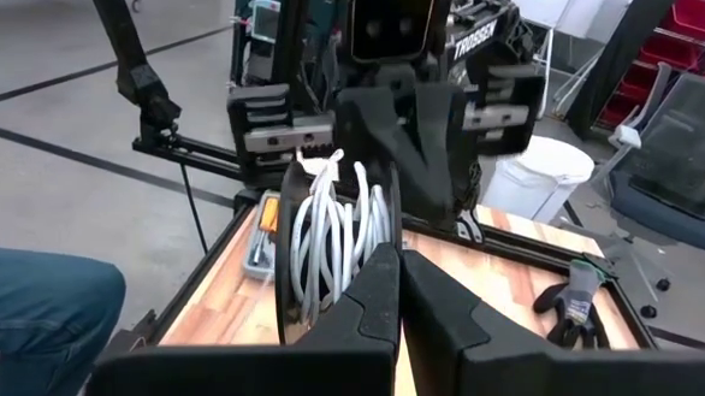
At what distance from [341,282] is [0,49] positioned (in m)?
3.609

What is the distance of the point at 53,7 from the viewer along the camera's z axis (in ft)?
11.449

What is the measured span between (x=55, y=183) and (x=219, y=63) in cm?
195.6

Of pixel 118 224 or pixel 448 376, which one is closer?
pixel 448 376

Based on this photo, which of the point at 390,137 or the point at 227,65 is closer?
the point at 390,137

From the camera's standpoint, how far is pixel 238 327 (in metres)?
0.512

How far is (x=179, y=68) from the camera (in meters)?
3.093

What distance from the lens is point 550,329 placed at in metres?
0.639

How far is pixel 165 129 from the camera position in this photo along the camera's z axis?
767 mm

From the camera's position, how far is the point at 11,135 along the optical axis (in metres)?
1.957

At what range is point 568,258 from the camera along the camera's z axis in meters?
0.796

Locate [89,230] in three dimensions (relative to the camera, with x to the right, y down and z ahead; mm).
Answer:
(-1055, 131, 1579)

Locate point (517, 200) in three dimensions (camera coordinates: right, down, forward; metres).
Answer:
(0.773, 0.011, 1.794)

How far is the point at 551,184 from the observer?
169.9 cm

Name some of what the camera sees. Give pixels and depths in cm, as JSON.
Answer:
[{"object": "dark round disc", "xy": [285, 255], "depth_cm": 11.1}]

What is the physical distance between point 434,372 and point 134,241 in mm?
1760

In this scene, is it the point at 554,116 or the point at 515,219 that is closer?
the point at 515,219

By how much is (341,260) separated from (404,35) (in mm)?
148
